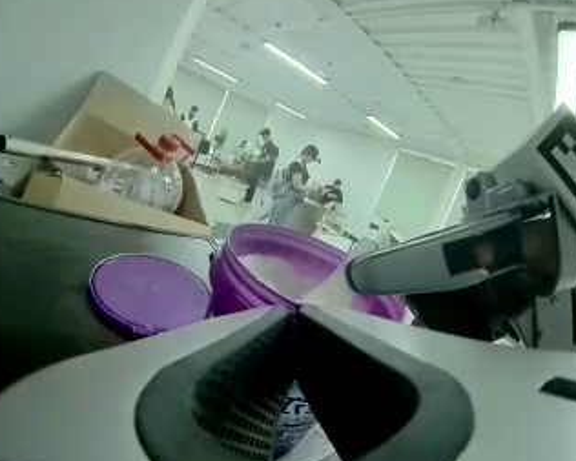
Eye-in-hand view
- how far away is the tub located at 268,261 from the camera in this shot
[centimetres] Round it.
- 31 centimetres
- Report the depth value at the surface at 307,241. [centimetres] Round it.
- 32 centimetres
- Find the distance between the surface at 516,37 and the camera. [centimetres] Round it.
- 140 centimetres
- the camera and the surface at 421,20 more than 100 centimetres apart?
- Yep
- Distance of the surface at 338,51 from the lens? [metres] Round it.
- 3.03 metres
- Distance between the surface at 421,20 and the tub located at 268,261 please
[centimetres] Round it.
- 263 centimetres
